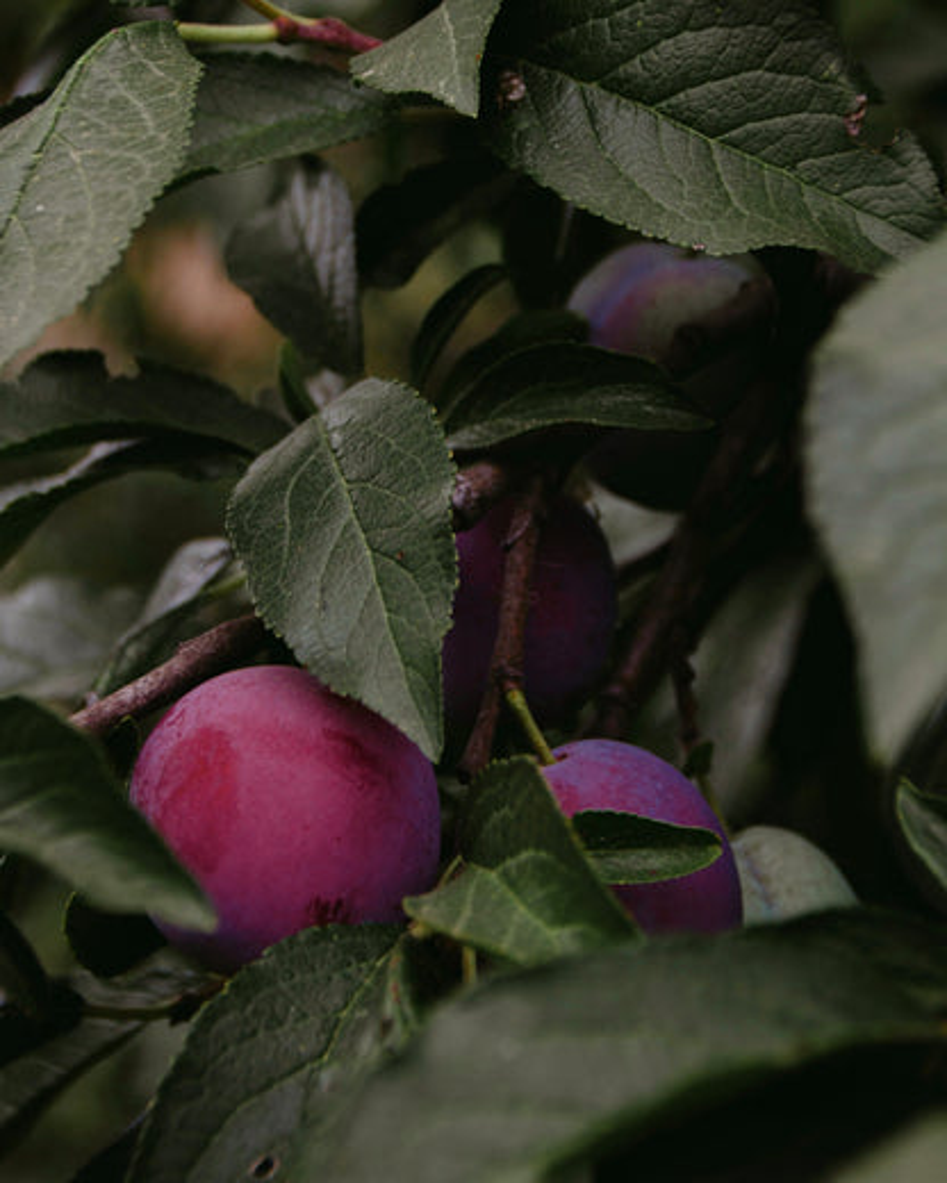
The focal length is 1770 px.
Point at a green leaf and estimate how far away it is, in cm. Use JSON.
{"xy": [356, 551], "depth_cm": 24.0}
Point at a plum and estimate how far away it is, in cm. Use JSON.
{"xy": [287, 808], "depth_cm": 23.7}
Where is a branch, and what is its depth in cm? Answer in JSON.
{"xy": [690, 560], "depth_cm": 34.2}
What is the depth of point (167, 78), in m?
0.261
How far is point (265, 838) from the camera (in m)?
0.236
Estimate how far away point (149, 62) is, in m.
0.264
